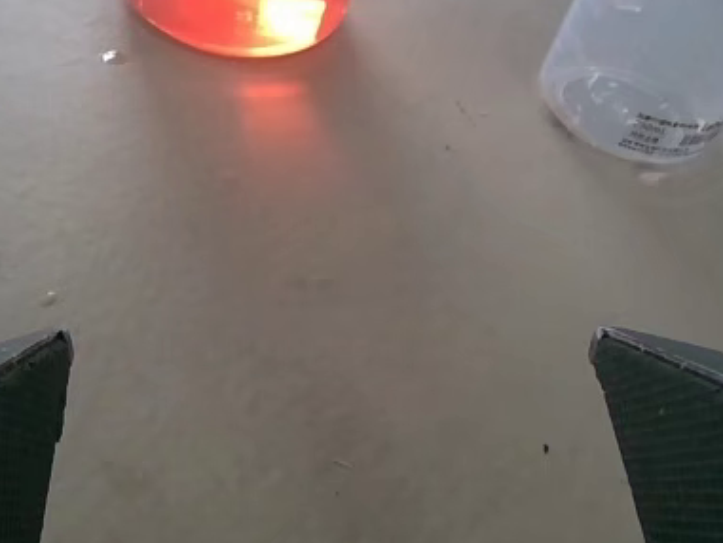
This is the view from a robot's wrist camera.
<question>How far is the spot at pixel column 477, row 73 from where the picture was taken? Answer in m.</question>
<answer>0.26</answer>
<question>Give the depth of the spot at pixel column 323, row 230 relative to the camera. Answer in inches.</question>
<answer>8</answer>
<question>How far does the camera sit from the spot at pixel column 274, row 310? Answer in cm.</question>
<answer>17</answer>
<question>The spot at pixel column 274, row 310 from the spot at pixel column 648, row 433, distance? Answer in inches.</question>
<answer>4</answer>
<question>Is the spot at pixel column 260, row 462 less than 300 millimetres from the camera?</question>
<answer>yes</answer>
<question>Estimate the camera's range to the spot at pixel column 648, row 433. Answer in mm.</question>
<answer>92</answer>
